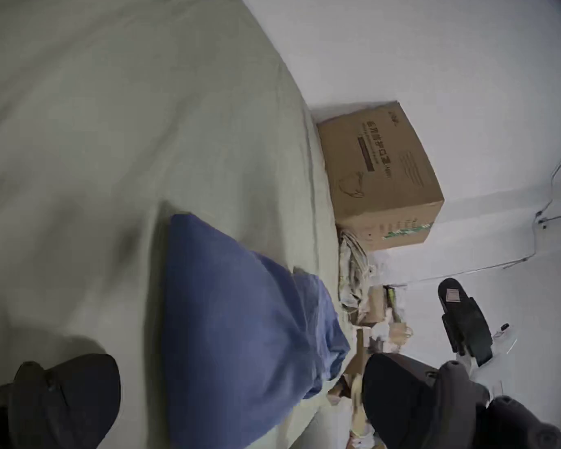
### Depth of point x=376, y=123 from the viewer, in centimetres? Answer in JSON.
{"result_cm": 107.6}

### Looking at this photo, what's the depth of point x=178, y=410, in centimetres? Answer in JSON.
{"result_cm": 8.7}

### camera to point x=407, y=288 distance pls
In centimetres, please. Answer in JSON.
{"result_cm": 308.7}

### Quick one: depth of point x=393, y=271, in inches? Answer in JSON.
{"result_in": 113.4}

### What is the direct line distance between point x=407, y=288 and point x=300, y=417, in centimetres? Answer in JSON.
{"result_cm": 344.1}

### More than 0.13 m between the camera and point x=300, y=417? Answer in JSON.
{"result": true}

